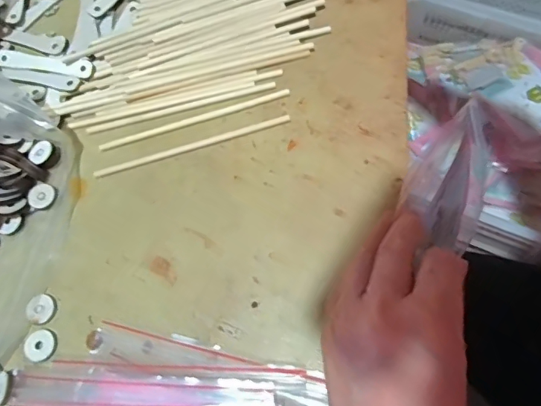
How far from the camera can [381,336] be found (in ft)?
0.742

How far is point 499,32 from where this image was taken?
91.8 centimetres

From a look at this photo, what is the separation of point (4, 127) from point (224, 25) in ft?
0.614

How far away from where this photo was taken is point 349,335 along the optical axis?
0.778 feet

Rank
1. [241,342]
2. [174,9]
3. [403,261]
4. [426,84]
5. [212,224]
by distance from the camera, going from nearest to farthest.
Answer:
[403,261] → [241,342] → [212,224] → [174,9] → [426,84]

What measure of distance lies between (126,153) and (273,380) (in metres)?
0.192

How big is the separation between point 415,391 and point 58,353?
0.709 ft

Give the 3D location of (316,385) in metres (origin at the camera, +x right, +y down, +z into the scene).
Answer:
(0.026, 0.105, 0.280)

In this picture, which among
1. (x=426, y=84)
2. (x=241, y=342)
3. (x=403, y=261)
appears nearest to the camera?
(x=403, y=261)

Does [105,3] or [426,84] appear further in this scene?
[426,84]

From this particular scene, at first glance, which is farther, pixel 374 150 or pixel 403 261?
pixel 374 150

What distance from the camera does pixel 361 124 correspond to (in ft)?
1.121

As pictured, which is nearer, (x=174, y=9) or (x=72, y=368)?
(x=72, y=368)

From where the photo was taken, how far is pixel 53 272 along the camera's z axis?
32.8cm

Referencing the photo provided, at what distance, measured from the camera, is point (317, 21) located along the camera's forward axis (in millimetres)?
378

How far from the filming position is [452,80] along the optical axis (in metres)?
0.875

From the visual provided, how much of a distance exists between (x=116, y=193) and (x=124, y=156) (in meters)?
0.029

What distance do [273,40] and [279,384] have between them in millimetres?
251

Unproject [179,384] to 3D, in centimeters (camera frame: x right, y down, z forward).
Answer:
(-5.4, 10.6, 28.5)

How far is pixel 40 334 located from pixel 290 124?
0.718 ft

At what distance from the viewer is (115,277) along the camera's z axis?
1.057 ft

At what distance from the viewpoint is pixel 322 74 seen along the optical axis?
36.2 centimetres

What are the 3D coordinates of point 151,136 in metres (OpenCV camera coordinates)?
(-0.089, -0.051, 0.356)
